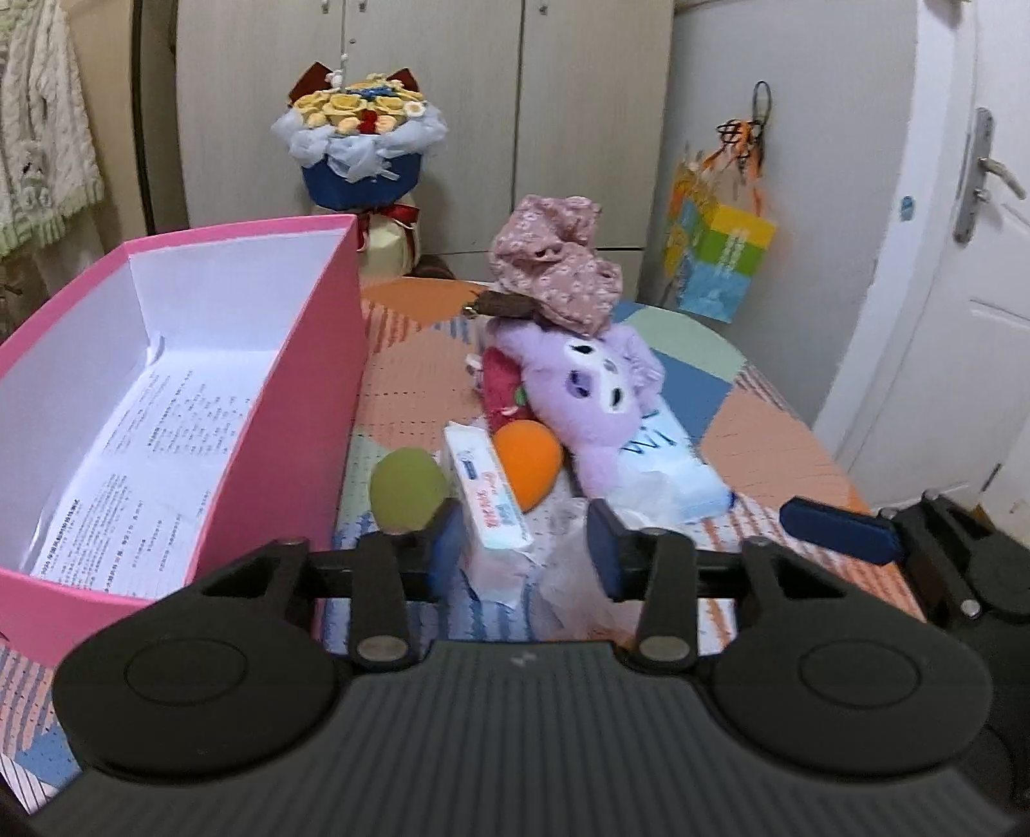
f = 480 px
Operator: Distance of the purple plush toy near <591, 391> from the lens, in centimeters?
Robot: 24.6 centimeters.
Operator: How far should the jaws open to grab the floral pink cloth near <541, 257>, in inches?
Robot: 2.9 inches.
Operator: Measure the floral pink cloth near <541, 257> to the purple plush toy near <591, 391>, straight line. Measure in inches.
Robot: 2.9 inches.
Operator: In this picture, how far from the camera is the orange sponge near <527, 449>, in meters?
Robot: 0.243 meters.
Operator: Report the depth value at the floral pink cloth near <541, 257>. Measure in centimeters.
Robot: 24.1 centimeters.
